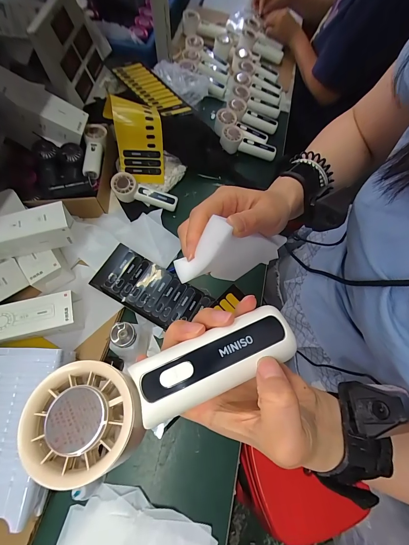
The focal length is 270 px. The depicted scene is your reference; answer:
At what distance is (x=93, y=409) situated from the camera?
14.0cm

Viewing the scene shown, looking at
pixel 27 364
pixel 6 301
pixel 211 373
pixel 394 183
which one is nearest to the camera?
pixel 211 373

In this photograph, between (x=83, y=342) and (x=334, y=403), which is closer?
(x=334, y=403)

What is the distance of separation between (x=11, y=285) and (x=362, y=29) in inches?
40.90

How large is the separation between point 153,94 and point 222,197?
652 millimetres

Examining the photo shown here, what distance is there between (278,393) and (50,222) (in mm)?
496

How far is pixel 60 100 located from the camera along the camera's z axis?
604 millimetres

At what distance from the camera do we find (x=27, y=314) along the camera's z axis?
1.589ft

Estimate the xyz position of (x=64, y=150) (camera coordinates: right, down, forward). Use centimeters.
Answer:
(-34.2, -29.8, 66.1)

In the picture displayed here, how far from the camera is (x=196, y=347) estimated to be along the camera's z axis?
165 mm

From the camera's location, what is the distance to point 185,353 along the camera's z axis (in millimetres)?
163

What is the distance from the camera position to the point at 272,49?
94.7 centimetres

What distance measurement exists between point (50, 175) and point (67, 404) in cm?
66.8

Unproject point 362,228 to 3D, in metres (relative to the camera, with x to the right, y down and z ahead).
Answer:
(0.156, -0.043, 0.267)

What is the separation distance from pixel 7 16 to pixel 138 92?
30.2cm

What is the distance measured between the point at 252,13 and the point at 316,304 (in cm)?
115.1

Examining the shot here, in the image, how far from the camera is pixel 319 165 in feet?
1.01

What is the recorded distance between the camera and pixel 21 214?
1.595 feet

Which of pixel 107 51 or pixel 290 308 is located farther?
pixel 107 51

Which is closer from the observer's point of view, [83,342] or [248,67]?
[83,342]

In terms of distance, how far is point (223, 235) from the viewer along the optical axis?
193 mm

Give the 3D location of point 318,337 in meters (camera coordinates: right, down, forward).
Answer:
(0.180, 0.103, 0.429)

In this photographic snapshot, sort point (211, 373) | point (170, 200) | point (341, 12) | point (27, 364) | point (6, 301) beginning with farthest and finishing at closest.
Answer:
point (341, 12) → point (170, 200) → point (6, 301) → point (27, 364) → point (211, 373)
